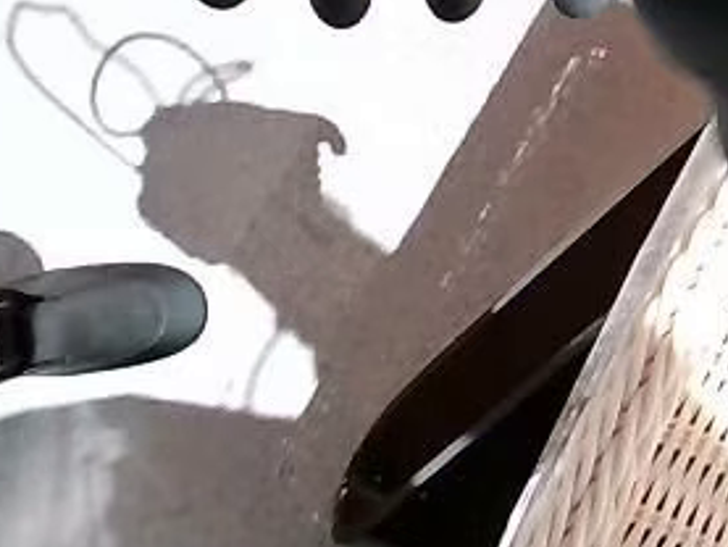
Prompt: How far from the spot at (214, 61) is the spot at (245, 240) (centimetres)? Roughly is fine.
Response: 12

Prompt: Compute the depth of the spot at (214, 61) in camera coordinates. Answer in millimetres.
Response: 542

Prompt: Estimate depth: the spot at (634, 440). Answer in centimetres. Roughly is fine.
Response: 23

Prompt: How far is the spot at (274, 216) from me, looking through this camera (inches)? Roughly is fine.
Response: 22

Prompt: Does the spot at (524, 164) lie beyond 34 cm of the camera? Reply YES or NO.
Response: YES

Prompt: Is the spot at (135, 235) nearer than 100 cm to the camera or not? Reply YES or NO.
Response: YES

